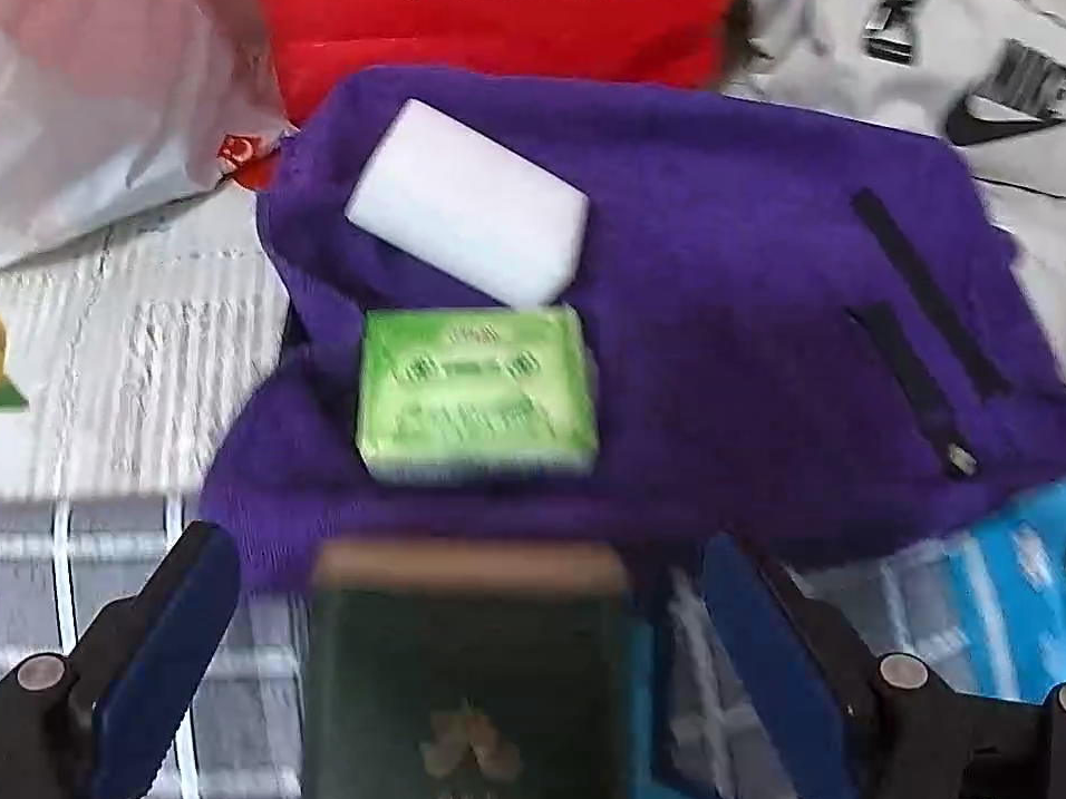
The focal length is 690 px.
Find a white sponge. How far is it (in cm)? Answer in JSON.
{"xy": [468, 216], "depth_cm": 24.8}
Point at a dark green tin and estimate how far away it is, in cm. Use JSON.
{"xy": [468, 779], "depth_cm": 13.3}
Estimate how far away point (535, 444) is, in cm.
21.2
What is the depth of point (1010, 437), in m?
0.24
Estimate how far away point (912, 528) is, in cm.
20.3
